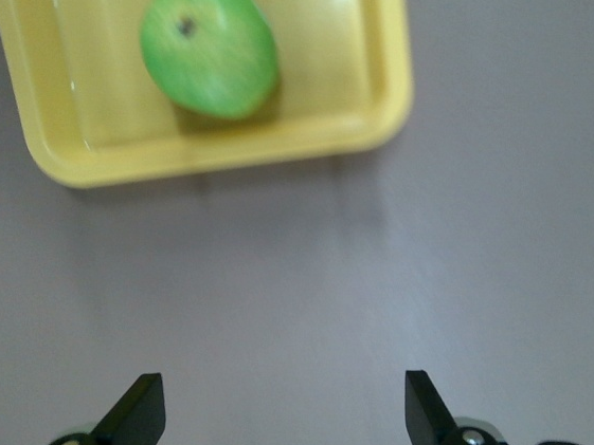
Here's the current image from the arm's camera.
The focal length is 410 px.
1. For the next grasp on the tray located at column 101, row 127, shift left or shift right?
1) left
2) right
1) left
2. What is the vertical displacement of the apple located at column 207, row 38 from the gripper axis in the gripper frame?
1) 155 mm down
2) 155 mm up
2) 155 mm up
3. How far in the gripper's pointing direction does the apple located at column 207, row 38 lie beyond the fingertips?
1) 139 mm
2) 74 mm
2) 74 mm
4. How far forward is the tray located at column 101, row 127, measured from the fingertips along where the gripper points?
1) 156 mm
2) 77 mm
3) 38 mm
1) 156 mm
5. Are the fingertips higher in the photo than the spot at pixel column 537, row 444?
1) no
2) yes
2) yes
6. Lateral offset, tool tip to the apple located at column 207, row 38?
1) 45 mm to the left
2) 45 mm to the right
1) 45 mm to the left
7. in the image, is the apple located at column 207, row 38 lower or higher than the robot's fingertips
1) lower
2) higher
2) higher
